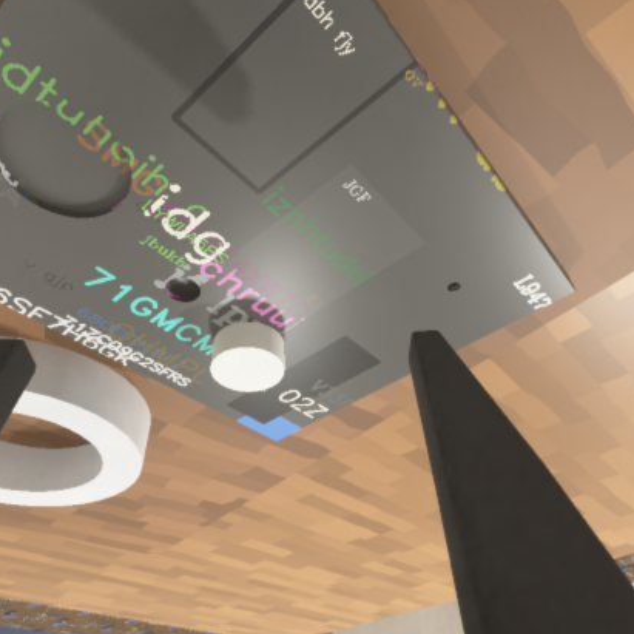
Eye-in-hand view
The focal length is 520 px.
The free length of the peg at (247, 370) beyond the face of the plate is 1.2 centimetres.
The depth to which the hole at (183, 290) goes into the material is 0.5 centimetres.
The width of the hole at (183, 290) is 1.2 centimetres.
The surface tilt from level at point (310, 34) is 0 deg.
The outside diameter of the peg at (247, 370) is 2.8 centimetres.
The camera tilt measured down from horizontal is 43 deg.
